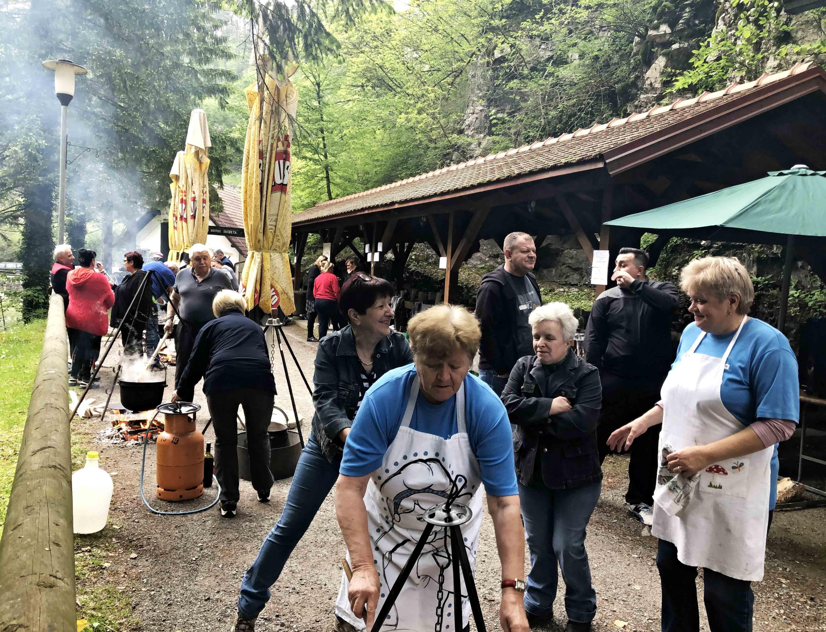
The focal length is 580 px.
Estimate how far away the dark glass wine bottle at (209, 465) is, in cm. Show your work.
Endpoints: (210, 443), (207, 487)
True span ≈ 38.3 cm
Apparent span = √((210 − 207)² + (487 − 443)²) = 44 px
Depth = focal length × true span ÷ apparent span = 580 × 38.3 ÷ 44 = 504.9 cm
